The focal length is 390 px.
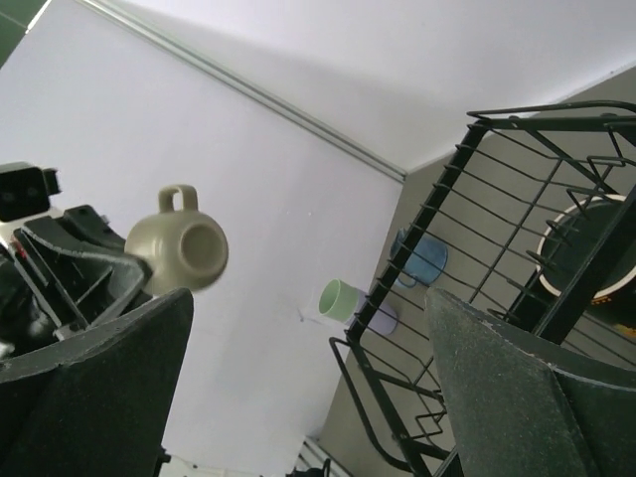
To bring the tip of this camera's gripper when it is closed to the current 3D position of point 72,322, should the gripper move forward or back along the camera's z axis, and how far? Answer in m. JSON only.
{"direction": "forward", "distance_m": 0.150}

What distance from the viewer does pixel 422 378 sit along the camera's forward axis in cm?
65.7

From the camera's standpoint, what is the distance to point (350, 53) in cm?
75.7

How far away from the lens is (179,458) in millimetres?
822

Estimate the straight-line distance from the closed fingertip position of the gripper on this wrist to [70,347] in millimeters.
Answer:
81

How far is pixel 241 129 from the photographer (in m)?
0.956

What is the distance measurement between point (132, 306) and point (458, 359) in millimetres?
248

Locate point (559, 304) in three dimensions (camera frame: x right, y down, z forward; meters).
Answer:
(0.137, 0.036, 0.218)

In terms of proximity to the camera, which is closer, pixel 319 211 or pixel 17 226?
pixel 17 226

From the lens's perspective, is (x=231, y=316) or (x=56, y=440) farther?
(x=231, y=316)

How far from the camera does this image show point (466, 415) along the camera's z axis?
0.110m

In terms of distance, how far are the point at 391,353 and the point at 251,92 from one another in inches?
27.16

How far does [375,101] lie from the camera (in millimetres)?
864

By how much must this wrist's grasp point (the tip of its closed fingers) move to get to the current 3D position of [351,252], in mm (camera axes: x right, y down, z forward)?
(92, 9, 881)

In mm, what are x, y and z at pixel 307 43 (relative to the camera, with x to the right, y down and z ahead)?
(-20, -396, 772)

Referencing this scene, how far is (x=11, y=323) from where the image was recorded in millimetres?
357

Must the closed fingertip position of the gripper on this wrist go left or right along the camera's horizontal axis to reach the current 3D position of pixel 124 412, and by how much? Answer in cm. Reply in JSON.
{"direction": "left", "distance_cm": 4.4}

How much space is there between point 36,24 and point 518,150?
1.011 metres

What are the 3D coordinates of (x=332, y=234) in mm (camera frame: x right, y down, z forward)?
(38, -20, 1016)

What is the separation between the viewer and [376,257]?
1055mm

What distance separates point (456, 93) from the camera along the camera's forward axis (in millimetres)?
759

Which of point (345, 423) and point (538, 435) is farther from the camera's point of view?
point (345, 423)

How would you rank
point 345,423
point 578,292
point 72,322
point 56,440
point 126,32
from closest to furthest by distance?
point 56,440, point 578,292, point 72,322, point 345,423, point 126,32

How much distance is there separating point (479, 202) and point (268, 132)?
0.536 metres

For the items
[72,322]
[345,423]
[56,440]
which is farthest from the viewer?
[345,423]

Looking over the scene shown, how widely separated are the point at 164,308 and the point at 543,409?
0.336 ft

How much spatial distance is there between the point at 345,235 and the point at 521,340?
3.075 feet
